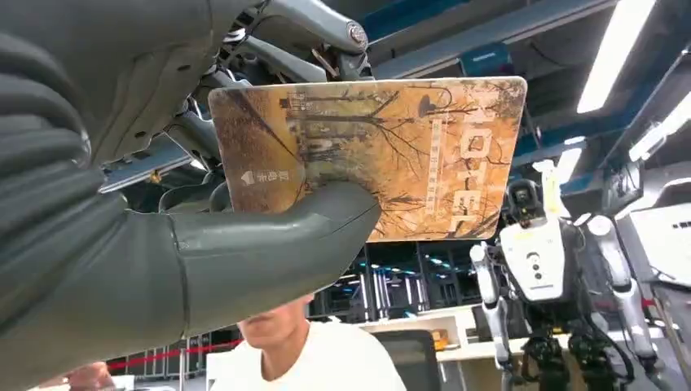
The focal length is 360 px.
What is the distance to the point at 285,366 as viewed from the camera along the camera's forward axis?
644 millimetres

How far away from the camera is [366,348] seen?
0.644m
